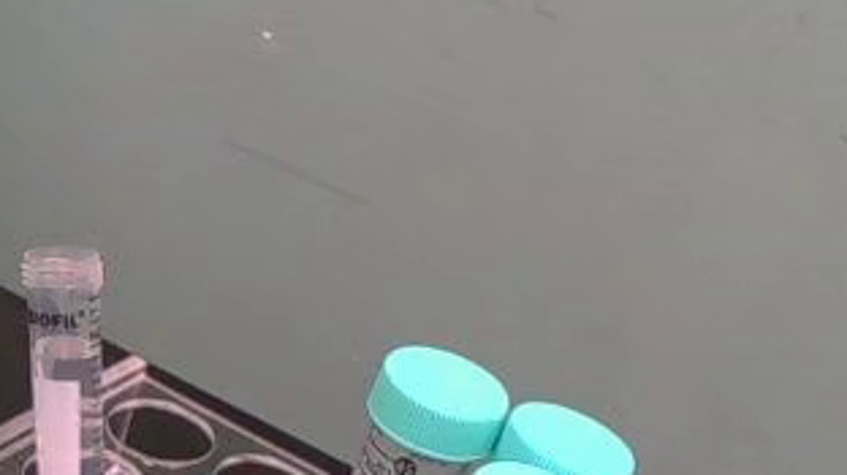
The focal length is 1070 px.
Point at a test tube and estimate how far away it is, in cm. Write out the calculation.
Location: (63, 278)
Endpoints: (36, 467), (104, 466)
Size in the image = √((104 − 36)² + (467 − 466)²) = 68 px
True size ≈ 1.6 cm
Depth = focal length × true size / size in the image = 1070 × 1.6 / 68 = 25.2 cm
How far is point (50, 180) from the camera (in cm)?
85.0
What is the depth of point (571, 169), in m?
0.728
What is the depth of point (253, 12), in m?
0.756
